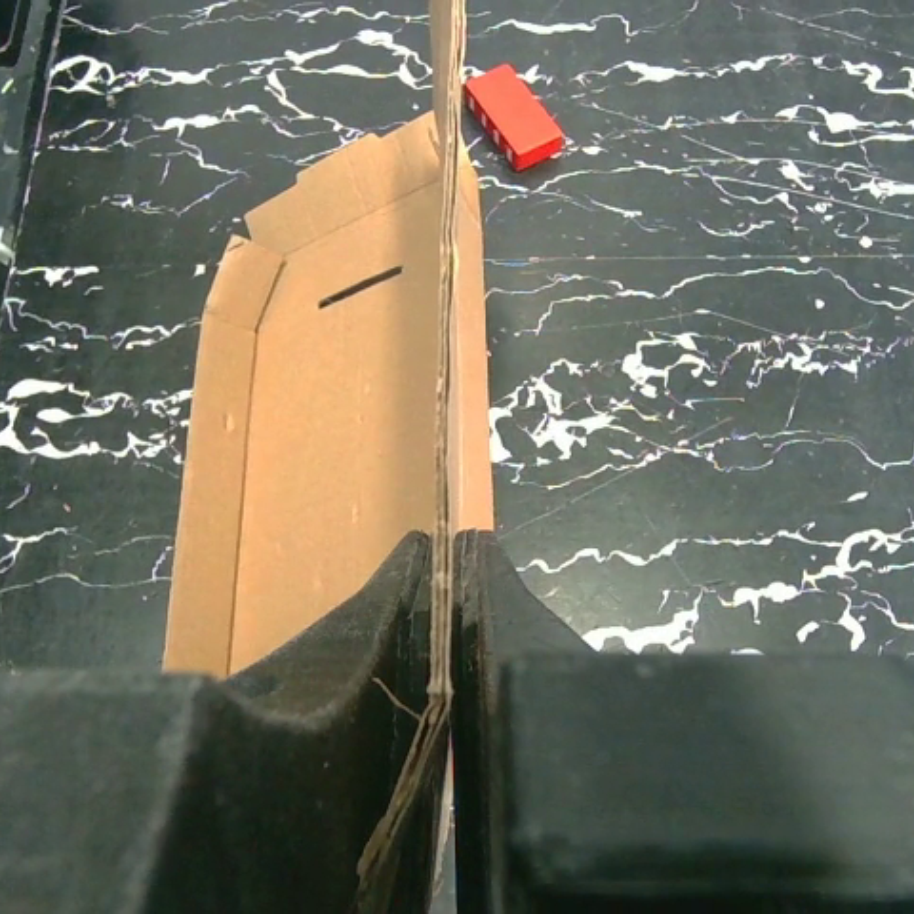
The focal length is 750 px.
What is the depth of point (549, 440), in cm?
35.3
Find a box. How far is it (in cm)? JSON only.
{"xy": [309, 456], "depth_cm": 32.8}
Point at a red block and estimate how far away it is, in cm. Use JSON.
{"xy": [499, 99], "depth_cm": 40.2}
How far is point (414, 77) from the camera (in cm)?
42.5
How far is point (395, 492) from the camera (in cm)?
30.7
